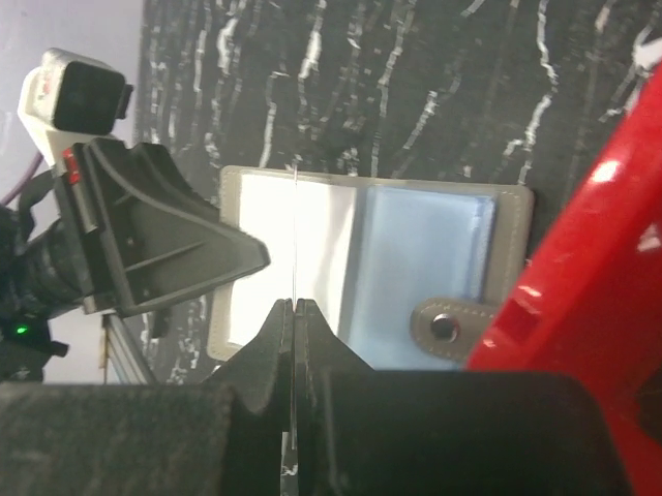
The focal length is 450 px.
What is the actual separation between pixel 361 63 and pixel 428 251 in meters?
0.105

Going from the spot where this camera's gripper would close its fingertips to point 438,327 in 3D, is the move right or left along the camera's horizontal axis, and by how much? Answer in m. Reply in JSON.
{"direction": "right", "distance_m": 0.055}

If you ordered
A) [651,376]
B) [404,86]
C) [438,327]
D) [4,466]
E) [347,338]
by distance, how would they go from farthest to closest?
[347,338]
[404,86]
[438,327]
[651,376]
[4,466]

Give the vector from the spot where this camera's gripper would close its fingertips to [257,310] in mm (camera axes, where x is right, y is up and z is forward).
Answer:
(-41, -23, 164)

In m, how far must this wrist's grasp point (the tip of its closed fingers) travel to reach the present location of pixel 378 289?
0.078

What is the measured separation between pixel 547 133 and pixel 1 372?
34.2 cm

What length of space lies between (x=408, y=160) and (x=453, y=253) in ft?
0.160

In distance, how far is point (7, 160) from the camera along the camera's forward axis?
0.544 m

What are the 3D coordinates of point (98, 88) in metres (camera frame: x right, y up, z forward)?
(-0.138, 0.095, 0.258)

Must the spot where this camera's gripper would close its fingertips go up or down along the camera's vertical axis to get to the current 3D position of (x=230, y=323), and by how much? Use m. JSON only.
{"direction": "down", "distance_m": 0.039}

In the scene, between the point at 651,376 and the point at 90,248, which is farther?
the point at 90,248

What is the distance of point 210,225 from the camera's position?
0.225 meters

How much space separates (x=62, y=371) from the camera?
2.217ft

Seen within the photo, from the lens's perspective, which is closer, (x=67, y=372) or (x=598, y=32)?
(x=598, y=32)

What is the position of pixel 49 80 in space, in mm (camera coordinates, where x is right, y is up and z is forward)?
(-158, 95, 241)

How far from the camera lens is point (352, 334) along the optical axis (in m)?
0.230

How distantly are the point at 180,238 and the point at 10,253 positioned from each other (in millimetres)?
126

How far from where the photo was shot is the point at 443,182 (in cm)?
19.2

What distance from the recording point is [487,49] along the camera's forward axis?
17.6 cm

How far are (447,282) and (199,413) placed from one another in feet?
0.552

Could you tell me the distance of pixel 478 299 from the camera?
17.9 centimetres

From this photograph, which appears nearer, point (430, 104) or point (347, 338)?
point (430, 104)

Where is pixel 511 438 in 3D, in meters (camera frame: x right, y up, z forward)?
(0.012, -0.013, 0.032)

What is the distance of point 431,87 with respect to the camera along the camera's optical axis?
19.7cm

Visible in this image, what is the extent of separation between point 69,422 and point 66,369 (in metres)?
0.784

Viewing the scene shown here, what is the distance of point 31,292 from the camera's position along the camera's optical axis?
27.7cm

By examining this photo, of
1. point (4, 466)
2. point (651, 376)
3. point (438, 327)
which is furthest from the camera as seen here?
point (438, 327)
